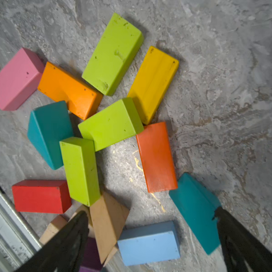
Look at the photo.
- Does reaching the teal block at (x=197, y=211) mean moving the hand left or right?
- Right
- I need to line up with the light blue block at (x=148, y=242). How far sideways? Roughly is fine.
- Left 6 millimeters
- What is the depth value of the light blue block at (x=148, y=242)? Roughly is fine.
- About 153 millimeters
